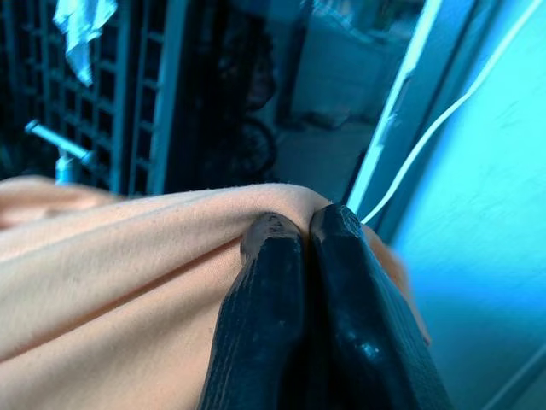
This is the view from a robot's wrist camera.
The spot at (196, 259) and the spot at (442, 198) differ in depth, and the closer of them is the spot at (196, 259).
Judging by eye, the spot at (490, 218) is 63.6 cm from the camera.
The estimated depth of the spot at (36, 322) from the camera is 8.0 cm.
